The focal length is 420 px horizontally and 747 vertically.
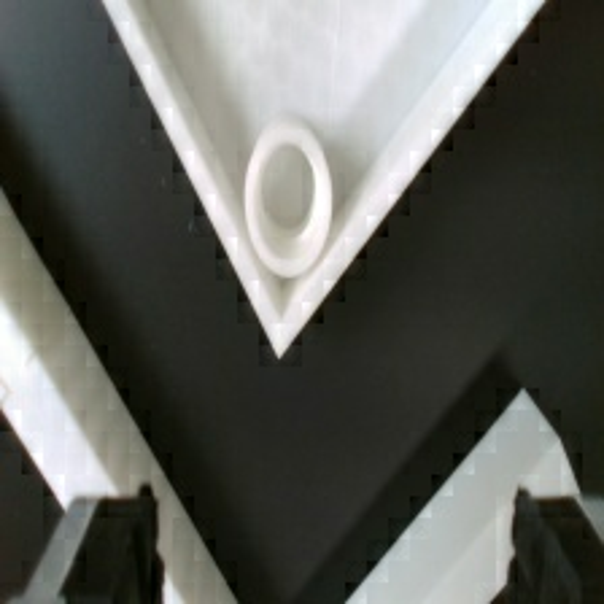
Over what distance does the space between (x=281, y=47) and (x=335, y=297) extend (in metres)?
0.06

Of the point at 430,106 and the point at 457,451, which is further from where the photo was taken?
the point at 457,451

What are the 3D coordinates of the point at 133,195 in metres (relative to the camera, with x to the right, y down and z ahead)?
(-0.072, -0.024, 0.178)

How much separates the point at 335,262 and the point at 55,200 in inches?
4.61

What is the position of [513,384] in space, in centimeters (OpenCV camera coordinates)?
(9.7, 2.3, 20.1)

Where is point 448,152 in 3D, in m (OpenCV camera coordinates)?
(0.061, -0.035, 0.182)

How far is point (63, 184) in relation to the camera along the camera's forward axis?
0.18 m

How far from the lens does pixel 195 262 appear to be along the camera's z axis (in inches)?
7.22

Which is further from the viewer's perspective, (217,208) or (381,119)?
(381,119)

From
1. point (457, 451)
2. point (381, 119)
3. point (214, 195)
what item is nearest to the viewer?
point (214, 195)

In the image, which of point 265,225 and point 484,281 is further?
point 484,281

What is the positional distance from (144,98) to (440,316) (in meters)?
0.14

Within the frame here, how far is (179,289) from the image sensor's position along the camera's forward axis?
0.606 feet

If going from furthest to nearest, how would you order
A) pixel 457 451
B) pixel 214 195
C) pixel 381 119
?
pixel 457 451 > pixel 381 119 > pixel 214 195

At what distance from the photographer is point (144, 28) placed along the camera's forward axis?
0.15m

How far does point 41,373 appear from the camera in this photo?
0.16 meters

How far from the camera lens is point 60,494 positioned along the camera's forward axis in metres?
0.17

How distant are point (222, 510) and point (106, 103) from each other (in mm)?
114

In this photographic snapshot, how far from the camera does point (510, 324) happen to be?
0.644ft

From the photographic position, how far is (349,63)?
0.17 m

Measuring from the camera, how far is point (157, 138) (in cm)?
17.4

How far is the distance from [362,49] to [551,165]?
0.09m

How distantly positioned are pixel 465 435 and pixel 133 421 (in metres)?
0.15
